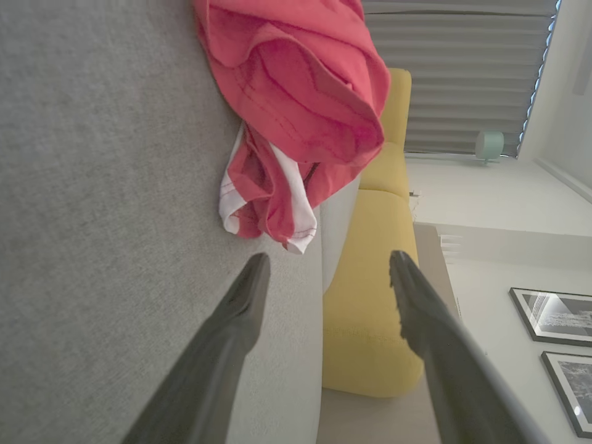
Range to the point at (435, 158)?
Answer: Approx. 344.6 cm.
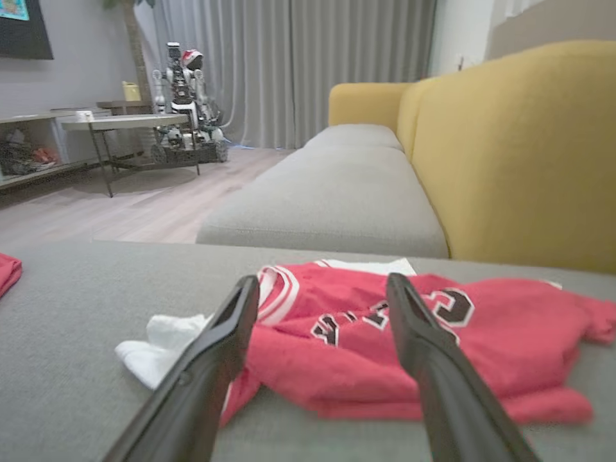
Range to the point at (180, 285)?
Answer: Approx. 38.8 cm.
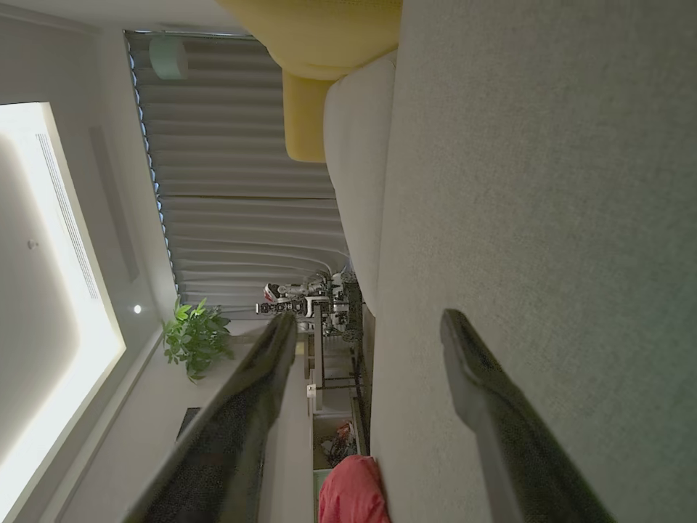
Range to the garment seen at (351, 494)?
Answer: Approx. 46.1 cm.
